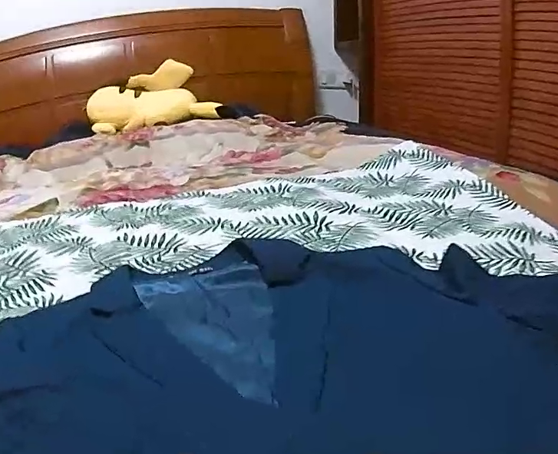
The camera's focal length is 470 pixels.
For the navy blue jacket at (209, 389) versus point (115, 55), closer to the camera is the navy blue jacket at (209, 389).
The yellow plush toy at (150, 104) appears at a camera distance of 1.58 m.
The distance between the lens and point (387, 3) is 1.53 m.
Seen from the camera, the wooden headboard at (133, 59) lies at a depth of 1.70 m.
The z-distance from the camera to point (286, 143) is 1.41 m.
